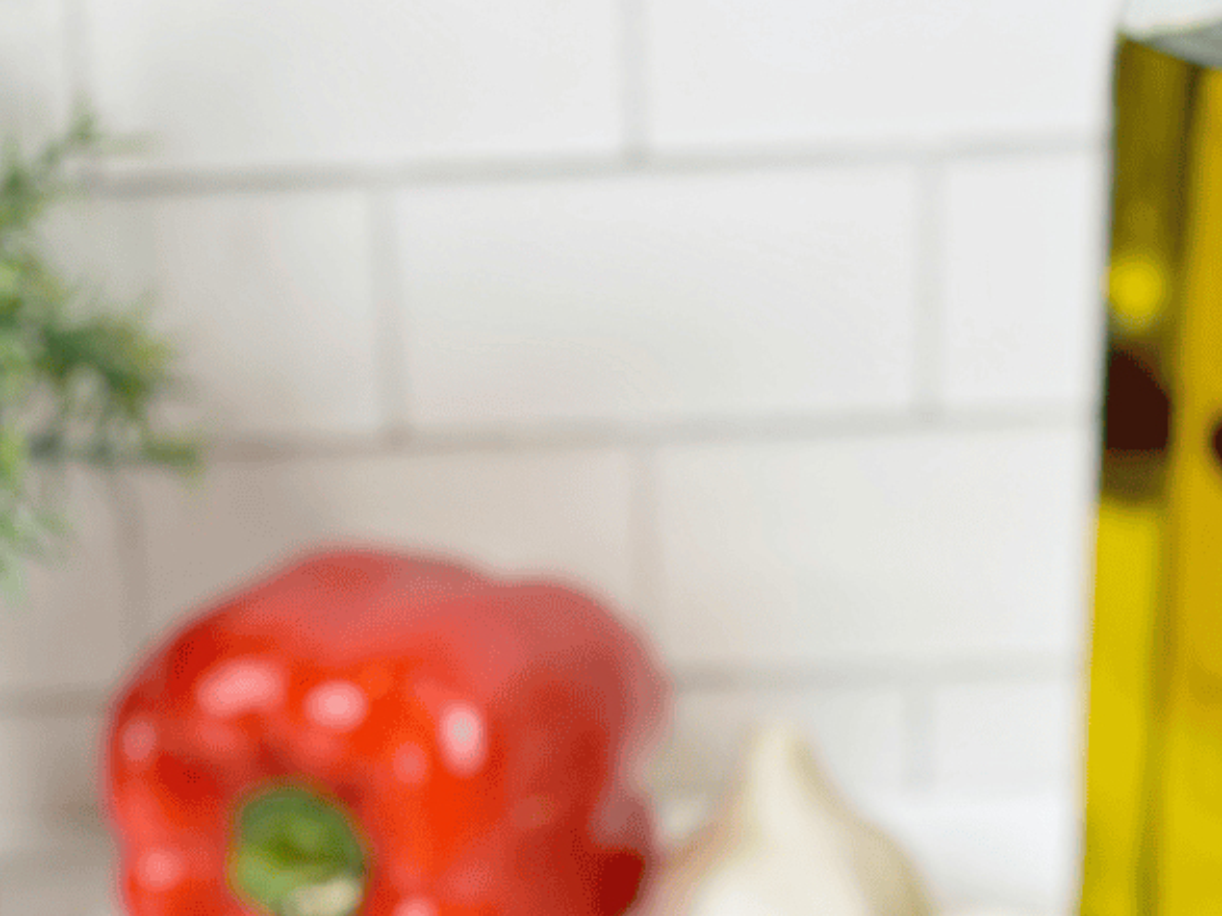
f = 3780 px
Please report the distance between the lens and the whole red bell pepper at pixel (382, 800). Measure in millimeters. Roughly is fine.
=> 617 millimetres
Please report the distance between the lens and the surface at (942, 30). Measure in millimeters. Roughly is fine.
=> 617 millimetres
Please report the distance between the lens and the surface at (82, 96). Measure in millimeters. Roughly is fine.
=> 631 millimetres
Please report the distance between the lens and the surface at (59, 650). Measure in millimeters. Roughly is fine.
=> 692 millimetres
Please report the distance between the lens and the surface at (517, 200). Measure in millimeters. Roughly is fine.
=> 639 millimetres
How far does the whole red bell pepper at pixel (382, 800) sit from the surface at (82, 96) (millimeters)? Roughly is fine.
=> 129 millimetres
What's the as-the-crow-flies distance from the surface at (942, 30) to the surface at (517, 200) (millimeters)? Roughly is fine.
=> 76 millimetres
